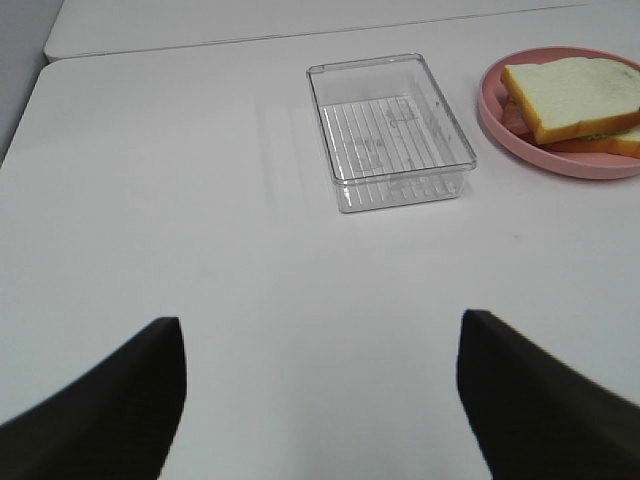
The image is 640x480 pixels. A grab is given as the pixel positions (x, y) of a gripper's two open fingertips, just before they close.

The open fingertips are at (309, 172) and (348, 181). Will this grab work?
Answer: No

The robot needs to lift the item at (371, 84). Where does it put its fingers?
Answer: [[291, 104], [339, 118]]

